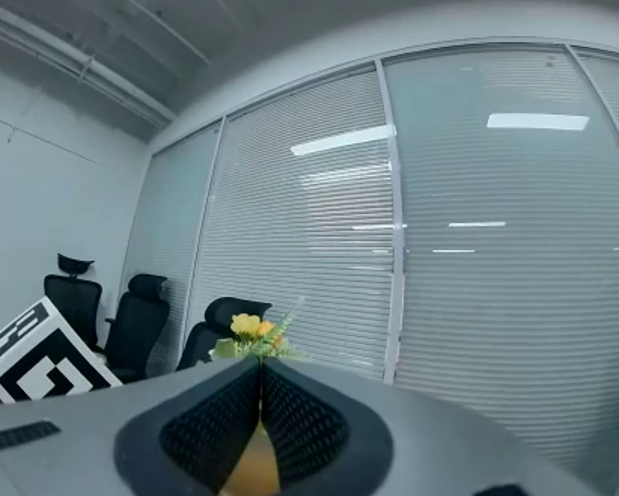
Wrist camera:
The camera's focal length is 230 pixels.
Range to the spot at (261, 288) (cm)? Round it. 101
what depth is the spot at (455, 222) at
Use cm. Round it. 76
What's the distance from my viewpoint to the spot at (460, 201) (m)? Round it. 0.76
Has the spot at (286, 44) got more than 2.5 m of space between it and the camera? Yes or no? No.
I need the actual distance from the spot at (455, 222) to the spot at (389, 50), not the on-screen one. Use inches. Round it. 39
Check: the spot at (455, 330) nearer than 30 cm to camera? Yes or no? No.
